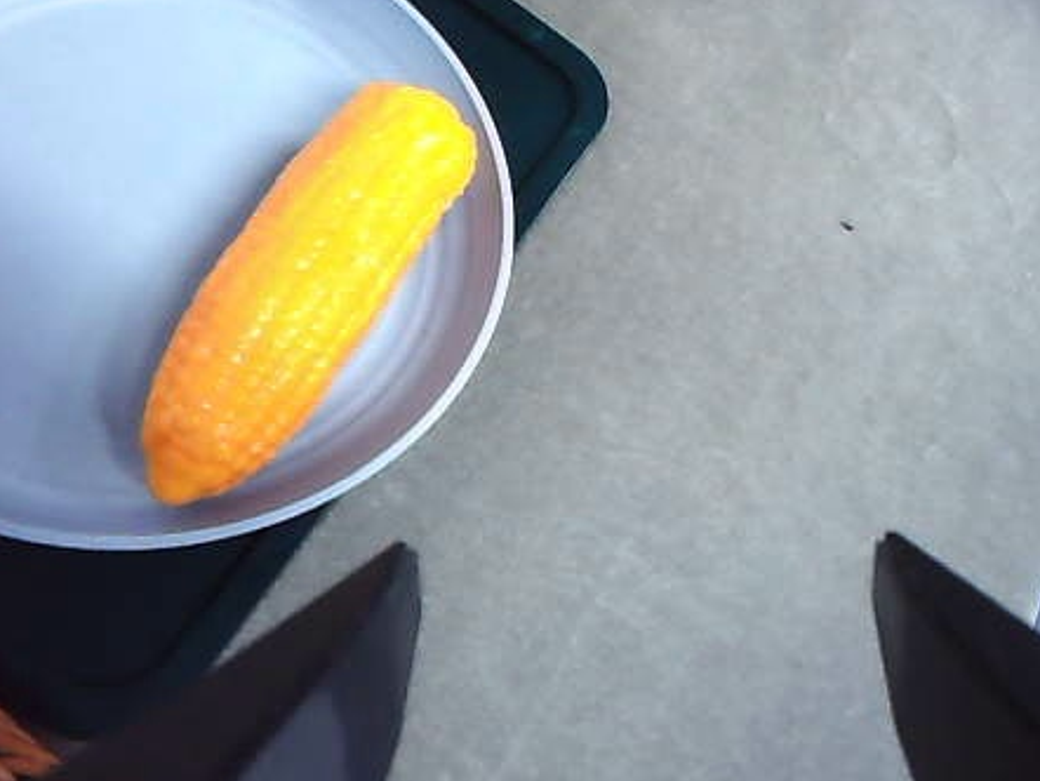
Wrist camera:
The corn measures 43 mm across.
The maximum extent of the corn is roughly 136 mm.
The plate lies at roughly 325 mm from the camera.
